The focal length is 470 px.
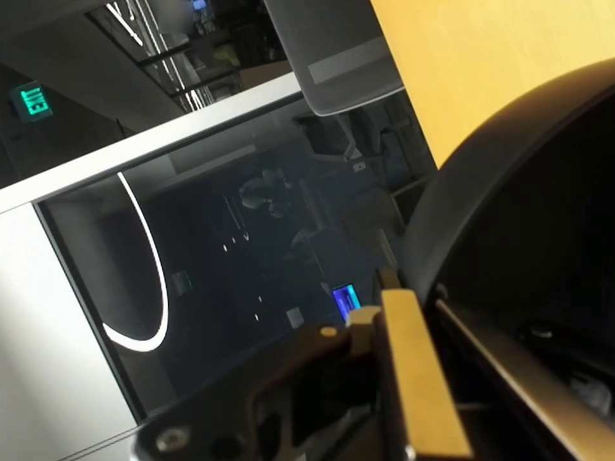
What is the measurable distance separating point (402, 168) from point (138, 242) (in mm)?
2204

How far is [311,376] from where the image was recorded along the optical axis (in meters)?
0.111

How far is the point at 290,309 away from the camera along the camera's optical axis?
13.246ft

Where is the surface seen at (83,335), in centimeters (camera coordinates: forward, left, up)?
(305.1, 143.9, -67.9)

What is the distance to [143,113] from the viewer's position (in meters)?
4.389

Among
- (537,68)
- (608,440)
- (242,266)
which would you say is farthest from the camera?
(242,266)

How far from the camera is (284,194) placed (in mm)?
3939

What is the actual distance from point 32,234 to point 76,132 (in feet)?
5.485

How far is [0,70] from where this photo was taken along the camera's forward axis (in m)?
4.058

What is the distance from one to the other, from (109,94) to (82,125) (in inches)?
15.22

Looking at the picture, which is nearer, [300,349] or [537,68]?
[300,349]

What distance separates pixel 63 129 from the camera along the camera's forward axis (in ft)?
13.997

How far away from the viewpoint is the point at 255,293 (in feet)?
13.110

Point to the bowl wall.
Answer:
(519, 122)

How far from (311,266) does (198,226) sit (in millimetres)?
999

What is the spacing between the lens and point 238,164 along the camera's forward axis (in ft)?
12.693

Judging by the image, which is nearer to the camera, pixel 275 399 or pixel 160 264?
pixel 275 399

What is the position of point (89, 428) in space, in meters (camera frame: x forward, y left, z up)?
(3.121, 1.435, -1.303)
